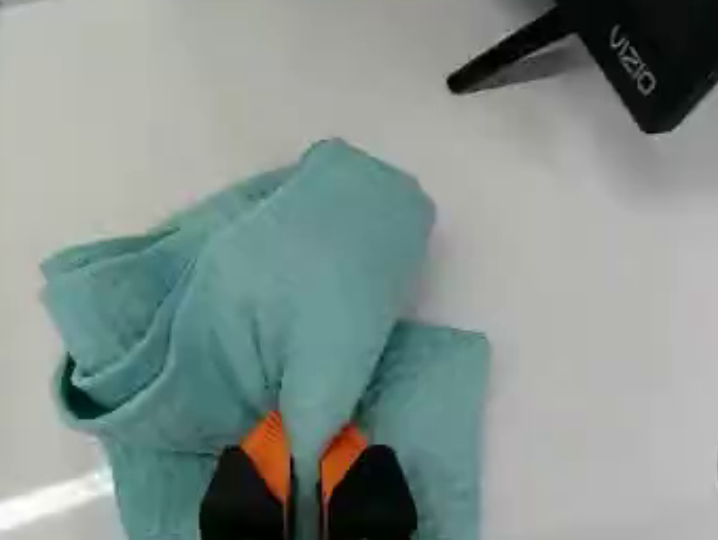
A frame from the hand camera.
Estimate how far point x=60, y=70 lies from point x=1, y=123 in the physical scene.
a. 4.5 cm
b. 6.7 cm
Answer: a.
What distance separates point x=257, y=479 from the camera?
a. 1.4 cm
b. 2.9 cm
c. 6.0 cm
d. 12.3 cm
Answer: d.
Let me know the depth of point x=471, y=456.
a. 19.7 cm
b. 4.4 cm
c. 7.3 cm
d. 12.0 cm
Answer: a.
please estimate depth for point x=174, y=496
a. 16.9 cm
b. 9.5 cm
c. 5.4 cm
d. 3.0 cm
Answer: a.
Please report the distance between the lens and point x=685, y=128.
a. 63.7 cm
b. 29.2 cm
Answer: b.
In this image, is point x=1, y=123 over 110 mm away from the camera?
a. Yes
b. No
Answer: a.
